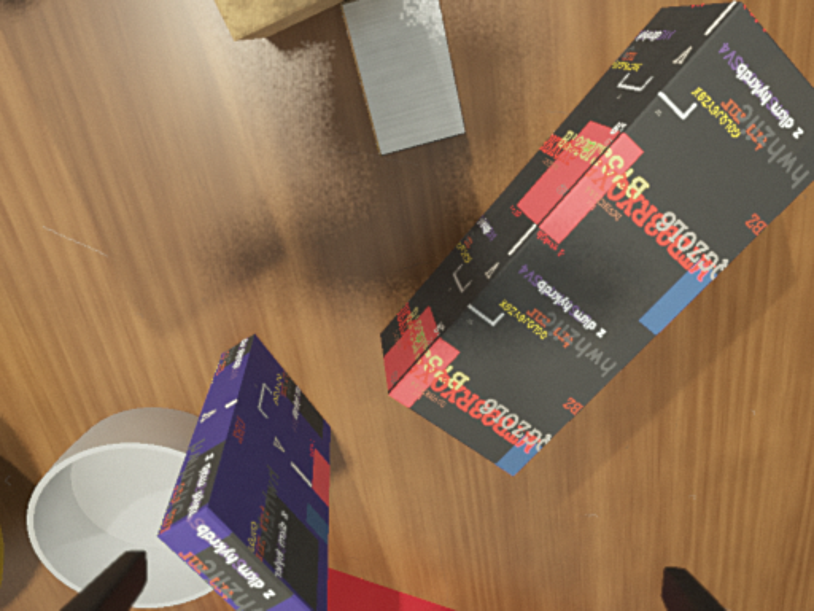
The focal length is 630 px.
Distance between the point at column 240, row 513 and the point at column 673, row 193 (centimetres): 17.0
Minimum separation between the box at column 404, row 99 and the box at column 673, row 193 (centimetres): 2.9
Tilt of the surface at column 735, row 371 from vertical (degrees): 90
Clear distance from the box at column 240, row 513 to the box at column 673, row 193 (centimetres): 4.4
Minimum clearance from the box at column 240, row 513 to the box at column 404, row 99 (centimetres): 9.3
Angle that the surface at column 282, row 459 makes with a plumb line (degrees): 0
